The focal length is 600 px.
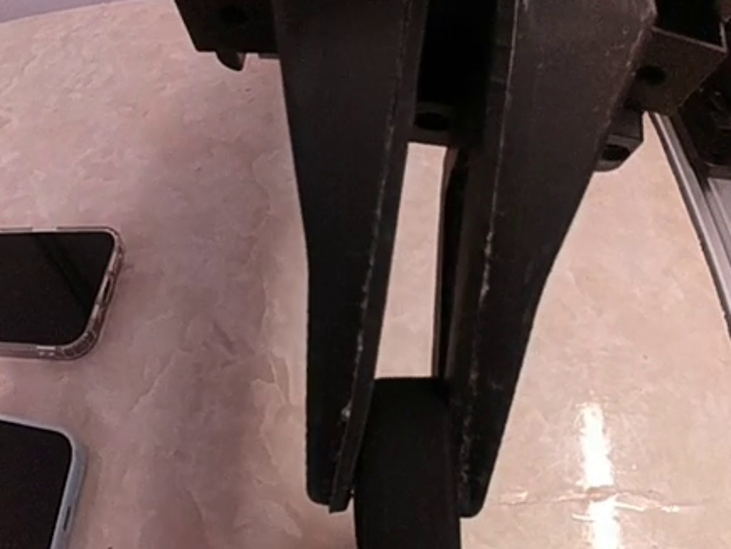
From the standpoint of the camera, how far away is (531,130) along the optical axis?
0.069 metres

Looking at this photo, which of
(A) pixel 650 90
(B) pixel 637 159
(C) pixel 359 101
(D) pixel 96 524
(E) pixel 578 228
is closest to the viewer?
(C) pixel 359 101

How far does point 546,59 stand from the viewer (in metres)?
0.067

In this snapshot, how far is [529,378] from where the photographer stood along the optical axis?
0.807 ft

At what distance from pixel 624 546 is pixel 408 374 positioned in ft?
0.376

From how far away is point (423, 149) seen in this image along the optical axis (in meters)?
0.338

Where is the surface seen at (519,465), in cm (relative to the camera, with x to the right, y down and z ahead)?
(6.1, 7.6, 22.2)

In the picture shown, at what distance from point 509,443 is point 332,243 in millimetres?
182

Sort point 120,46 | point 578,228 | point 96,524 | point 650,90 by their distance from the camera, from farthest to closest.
1. point 120,46
2. point 578,228
3. point 96,524
4. point 650,90

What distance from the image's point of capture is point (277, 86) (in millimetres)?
380

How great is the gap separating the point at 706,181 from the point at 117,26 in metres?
0.471

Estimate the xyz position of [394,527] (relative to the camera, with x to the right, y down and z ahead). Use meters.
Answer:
(0.003, 0.029, 0.064)

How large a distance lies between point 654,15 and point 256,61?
1.224 ft

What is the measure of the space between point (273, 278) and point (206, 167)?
0.312ft

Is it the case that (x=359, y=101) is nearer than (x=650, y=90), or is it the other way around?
(x=359, y=101)

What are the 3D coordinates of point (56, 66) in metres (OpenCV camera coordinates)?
(-0.254, -0.172, 0.425)

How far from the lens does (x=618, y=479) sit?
0.708 ft

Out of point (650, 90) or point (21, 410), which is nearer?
point (650, 90)

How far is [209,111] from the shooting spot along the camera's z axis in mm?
368

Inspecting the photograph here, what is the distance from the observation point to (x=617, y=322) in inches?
10.29

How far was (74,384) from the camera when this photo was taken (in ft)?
0.822

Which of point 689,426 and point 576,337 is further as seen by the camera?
point 576,337

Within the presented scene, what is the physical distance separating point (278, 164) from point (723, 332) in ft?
0.834
